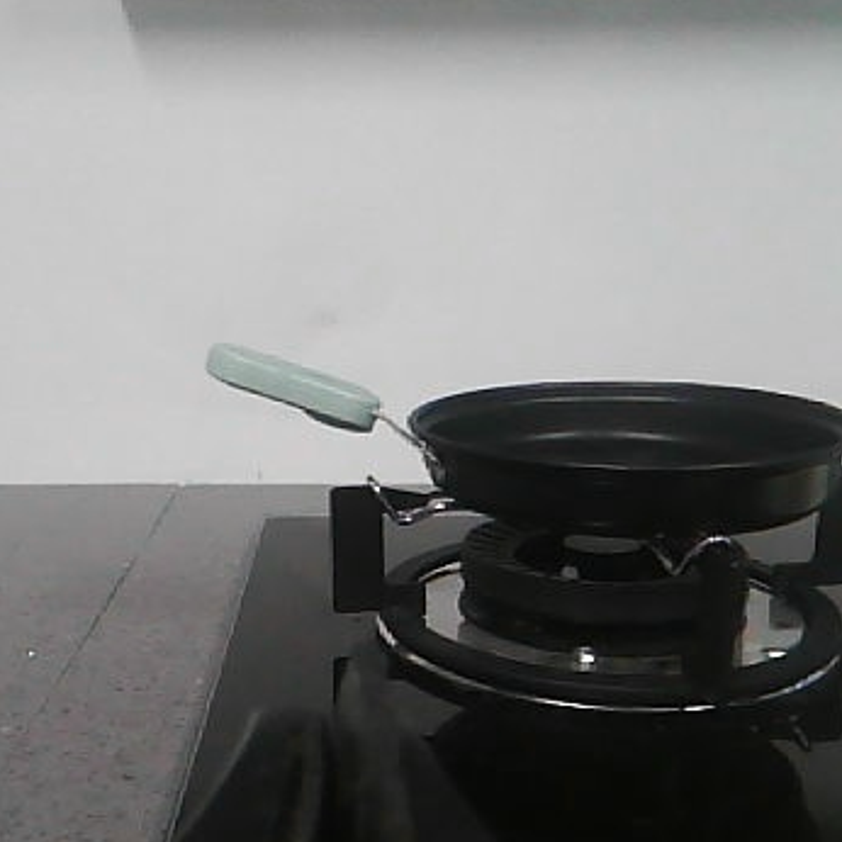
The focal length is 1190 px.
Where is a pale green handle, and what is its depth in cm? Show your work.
Location: (288, 385)
Endpoints: (207, 356), (384, 420)
Size in the image = √((384 − 207)² + (420 − 356)²) = 188 px
True size ≈ 6.4 cm
Depth = focal length × true size / size in the image = 1190 × 6.4 / 188 = 40.5 cm
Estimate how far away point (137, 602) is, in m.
0.526
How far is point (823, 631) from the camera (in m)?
0.447
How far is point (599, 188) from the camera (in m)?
0.688
